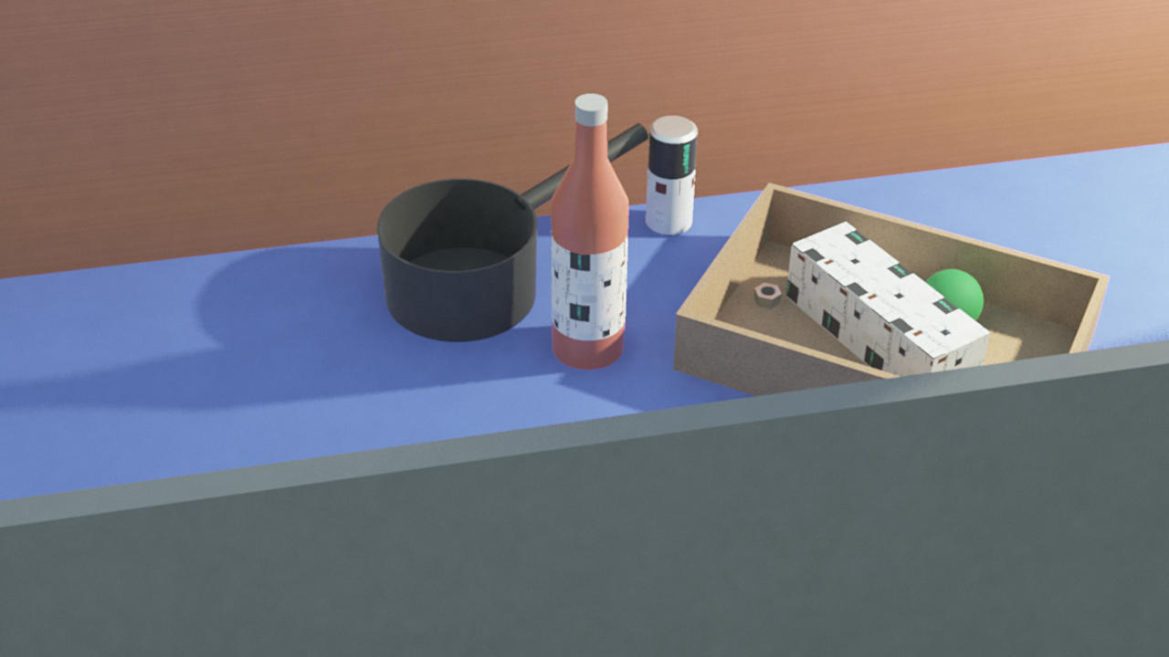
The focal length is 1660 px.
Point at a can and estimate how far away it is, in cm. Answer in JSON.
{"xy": [670, 175], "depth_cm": 184.5}
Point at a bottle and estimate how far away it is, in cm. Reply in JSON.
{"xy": [589, 248], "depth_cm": 162.2}
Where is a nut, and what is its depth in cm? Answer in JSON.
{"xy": [767, 296], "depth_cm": 179.3}
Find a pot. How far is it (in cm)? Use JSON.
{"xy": [463, 242], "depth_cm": 187.1}
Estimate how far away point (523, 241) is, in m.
1.824
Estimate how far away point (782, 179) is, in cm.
215.7
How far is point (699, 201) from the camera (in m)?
1.957
